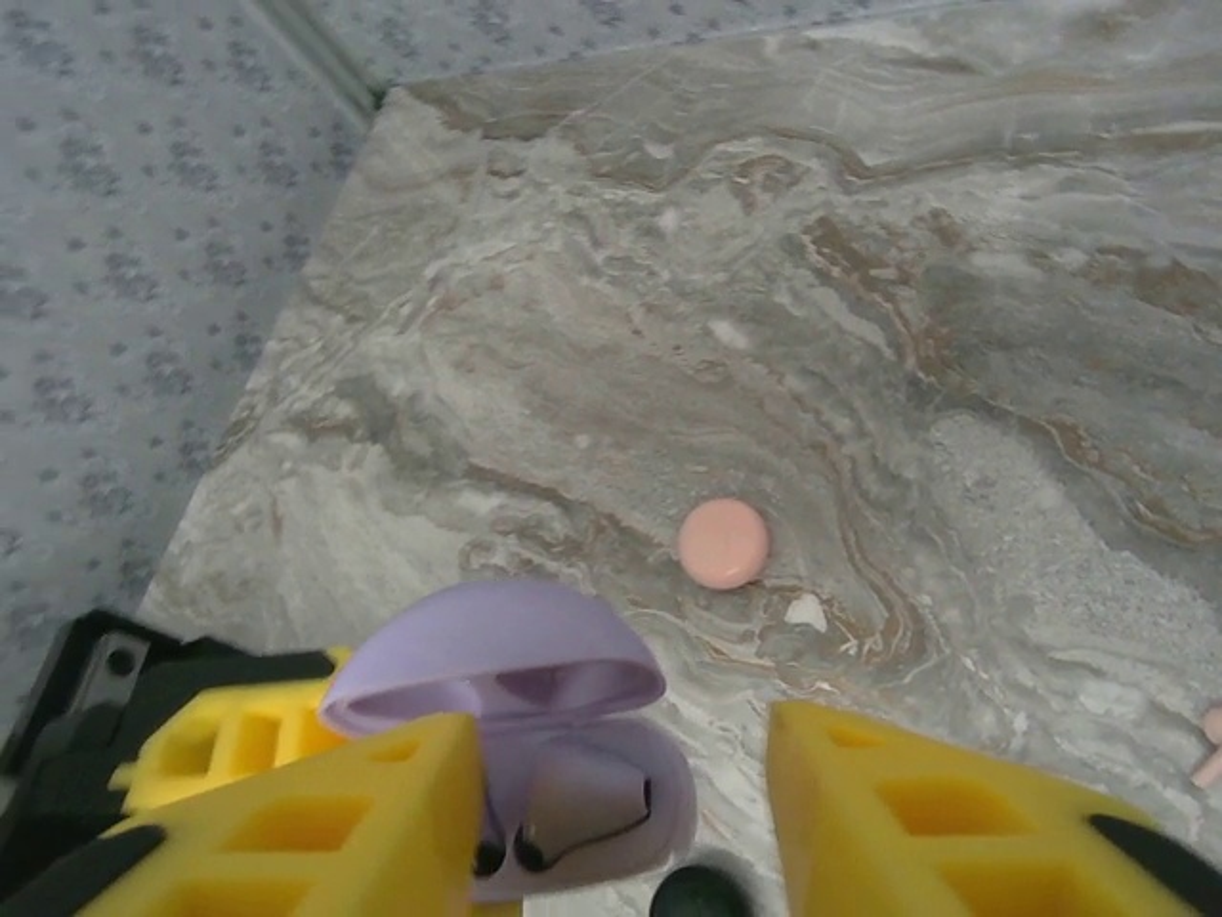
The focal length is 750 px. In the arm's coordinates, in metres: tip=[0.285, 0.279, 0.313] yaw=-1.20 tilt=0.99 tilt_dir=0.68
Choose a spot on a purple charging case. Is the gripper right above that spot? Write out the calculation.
Purple charging case: at (506, 679)
Where the gripper would land: (649, 748)
Error right in the picture ≈ -0.015 m
Error up in the picture ≈ 0.008 m
Picture right, in the arm's axes = (cos(yaw), sin(yaw)) = (cos(-1.20), sin(-1.20)) = (0.362, -0.932)
Picture up, in the arm's axes = (-sin(yaw), cos(yaw)) = (0.932, 0.362)
Move = error right × picture right + error up × picture up = -0.015 × (0.362, -0.932) + 0.008 × (0.932, 0.362) = (0.002, 0.017) m
New position = tip + move = (0.285, 0.279) + (0.002, 0.017) = (0.287, 0.296) m
Distance to move = √(0.002² + 0.017²) = 0.017 m
Lined up (within 0.02 m)? 0.017 < 0.02, so yes
